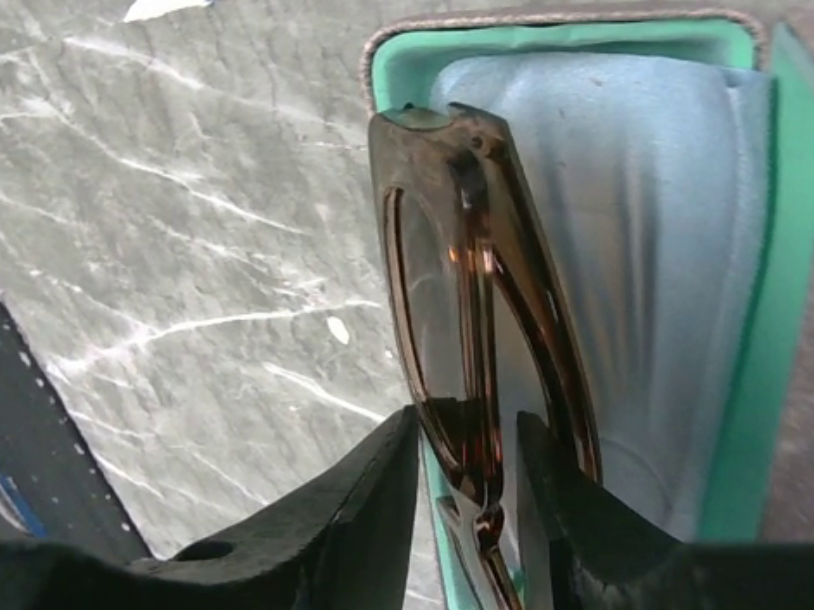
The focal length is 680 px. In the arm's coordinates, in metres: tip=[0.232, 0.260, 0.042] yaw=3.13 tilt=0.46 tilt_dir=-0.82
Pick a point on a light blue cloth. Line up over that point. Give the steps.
Light blue cloth: pixel (642, 149)
Going straight down, the gripper lands at: (463, 424)
Gap right in the picture ≈ 0.029 m
Gap up in the picture ≈ 0.057 m
Picture right, in the arm's axes = (cos(yaw), sin(yaw)) = (cos(3.13), sin(3.13)) = (-1.000, 0.012)
Picture up, in the arm's axes = (-sin(yaw), cos(yaw)) = (-0.012, -1.000)
Move = gap right × picture right + gap up × picture up = 0.029 × (-1.000, 0.012) + 0.057 × (-0.012, -1.000) = (-0.030, -0.057) m
Target = tip + move = (0.232, 0.260) + (-0.030, -0.057) = (0.202, 0.203) m
Distance to move = √((-0.030)² + (-0.057)²) = 0.064 m
Already lined up (within 0.02 m)? 0.064 ≥ 0.02, so no
